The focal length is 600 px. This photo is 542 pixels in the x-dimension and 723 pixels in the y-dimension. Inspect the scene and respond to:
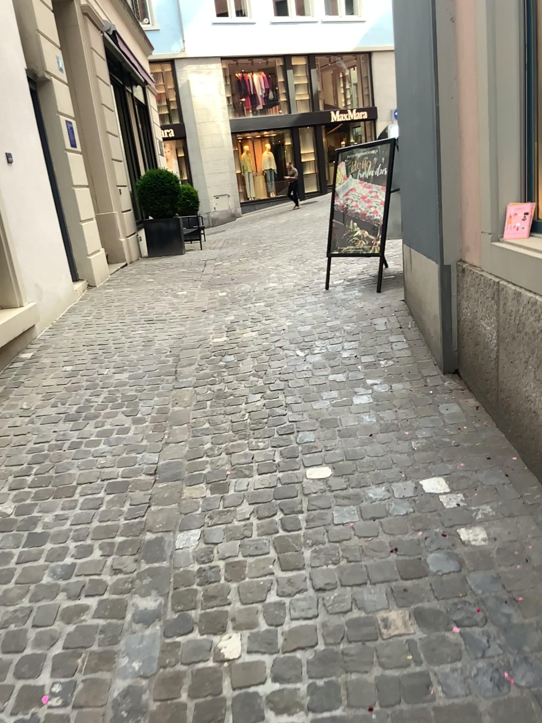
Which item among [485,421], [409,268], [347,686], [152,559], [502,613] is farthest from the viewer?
[409,268]

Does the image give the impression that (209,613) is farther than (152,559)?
No

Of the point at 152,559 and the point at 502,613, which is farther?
the point at 152,559

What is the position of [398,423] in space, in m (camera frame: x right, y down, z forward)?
(0.61, 0.34, 2.87)

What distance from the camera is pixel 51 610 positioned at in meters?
1.99

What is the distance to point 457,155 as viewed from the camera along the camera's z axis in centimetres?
291

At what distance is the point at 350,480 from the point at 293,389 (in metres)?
0.96

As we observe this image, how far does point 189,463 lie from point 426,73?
2.30 meters

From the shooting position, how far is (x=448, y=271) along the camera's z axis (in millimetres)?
3146

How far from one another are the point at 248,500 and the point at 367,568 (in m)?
0.63

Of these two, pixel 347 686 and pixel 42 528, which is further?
pixel 42 528

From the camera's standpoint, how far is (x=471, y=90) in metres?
2.67

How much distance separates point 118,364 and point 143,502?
1.69m

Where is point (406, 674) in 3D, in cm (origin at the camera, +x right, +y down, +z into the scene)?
(37, 86, 161)

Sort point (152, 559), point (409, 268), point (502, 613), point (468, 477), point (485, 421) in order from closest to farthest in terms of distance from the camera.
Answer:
1. point (502, 613)
2. point (152, 559)
3. point (468, 477)
4. point (485, 421)
5. point (409, 268)

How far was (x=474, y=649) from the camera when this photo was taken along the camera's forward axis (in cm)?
166

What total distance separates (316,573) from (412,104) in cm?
255

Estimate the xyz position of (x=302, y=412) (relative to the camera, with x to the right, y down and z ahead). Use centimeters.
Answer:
(17, 31, 311)

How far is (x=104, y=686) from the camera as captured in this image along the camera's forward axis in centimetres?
171

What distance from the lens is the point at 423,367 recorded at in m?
3.40

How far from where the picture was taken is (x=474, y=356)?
2.86 metres

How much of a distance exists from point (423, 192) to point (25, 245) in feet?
10.2

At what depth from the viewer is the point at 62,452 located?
9.83 feet
